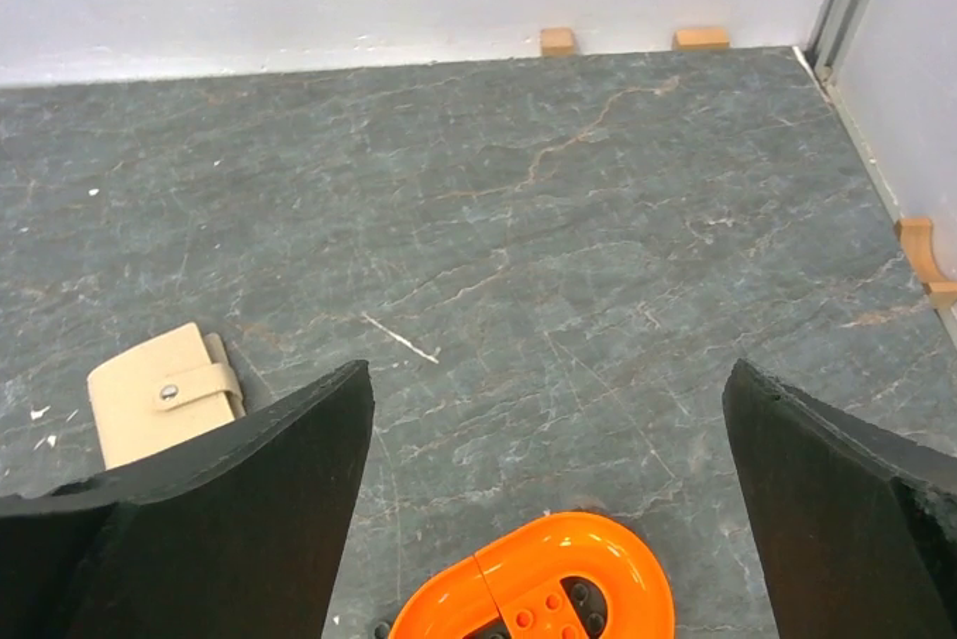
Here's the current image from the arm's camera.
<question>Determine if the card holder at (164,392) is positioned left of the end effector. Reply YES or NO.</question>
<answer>YES</answer>
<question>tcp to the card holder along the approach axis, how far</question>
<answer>0.11 m</answer>
